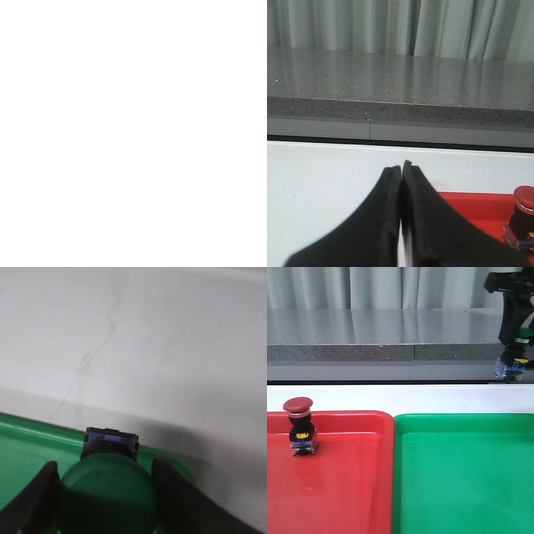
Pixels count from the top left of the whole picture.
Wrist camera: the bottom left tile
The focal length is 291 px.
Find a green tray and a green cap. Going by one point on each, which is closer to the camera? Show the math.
Green tray: pixel (4, 427), depth ~ 25.2 cm
Green cap: pixel (107, 504), depth ~ 9.3 cm
Comparison: 9.3 < 25.2
Closer to the camera: green cap
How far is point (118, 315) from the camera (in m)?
0.269
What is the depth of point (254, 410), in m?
0.254
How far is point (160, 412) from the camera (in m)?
0.262
